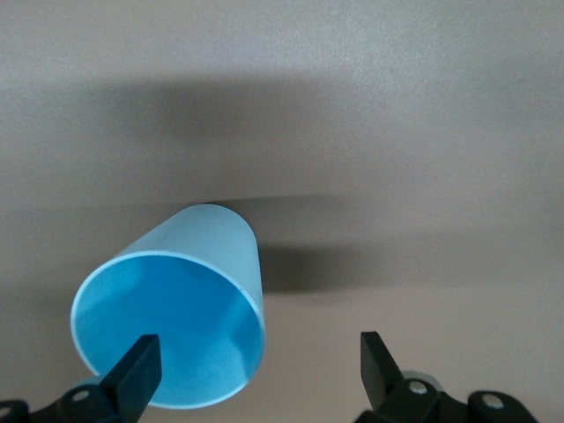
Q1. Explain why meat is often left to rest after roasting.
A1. Resting lets the juices settle back through the meat, so less runs out when it is carved.

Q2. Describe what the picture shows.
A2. A plain light blue cup lies on its side on a greyish-beige surface with soft shadows, and two black gripper fingers reach in from the bottom edge.

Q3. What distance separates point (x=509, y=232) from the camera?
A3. 0.205 m.

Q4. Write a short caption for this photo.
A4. A light blue cup lies on its side by a gripper's black fingers.

